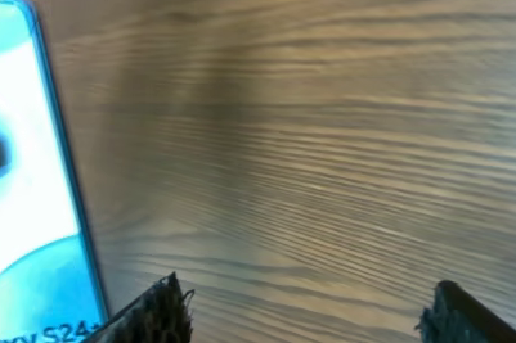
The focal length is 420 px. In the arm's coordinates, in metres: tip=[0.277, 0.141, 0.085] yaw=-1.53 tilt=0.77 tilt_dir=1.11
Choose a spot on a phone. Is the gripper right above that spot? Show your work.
Phone: at (7, 305)
Going straight down, the gripper lands at: (473, 220)
Gap right in the picture ≈ -0.154 m
Gap up in the picture ≈ -0.041 m
Picture right, in the arm's axes = (cos(yaw), sin(yaw)) = (cos(-1.53), sin(-1.53)) = (0.041, -0.999)
Picture up, in the arm's axes = (-sin(yaw), cos(yaw)) = (0.999, 0.041)
Move = gap right × picture right + gap up × picture up = -0.154 × (0.041, -0.999) + (-0.041) × (0.999, 0.041) = (-0.047, 0.152) m
New position = tip + move = (0.277, 0.141) + (-0.047, 0.152) = (0.230, 0.293) m
Distance to move = √((-0.047)² + 0.152²) = 0.159 m
Lined up (within 0.02 m)? 0.159 ≥ 0.02, so no
